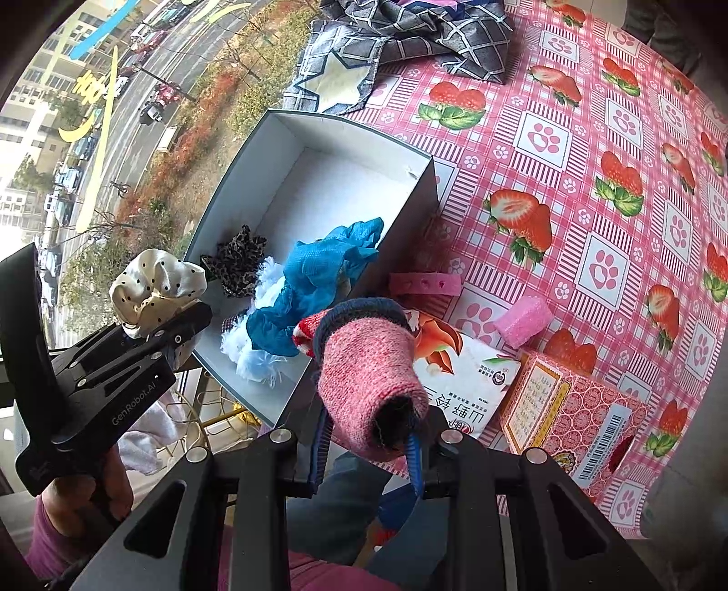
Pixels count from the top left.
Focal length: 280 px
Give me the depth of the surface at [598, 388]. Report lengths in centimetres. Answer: That's 12.0 centimetres.
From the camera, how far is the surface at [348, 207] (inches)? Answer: It's 12.4 inches away.
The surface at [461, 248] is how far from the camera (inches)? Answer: 11.2 inches.
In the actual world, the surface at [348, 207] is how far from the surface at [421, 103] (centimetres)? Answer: 17.6 centimetres or so.
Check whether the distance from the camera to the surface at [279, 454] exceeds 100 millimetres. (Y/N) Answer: N
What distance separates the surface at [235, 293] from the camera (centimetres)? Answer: Close to 32.3 centimetres.
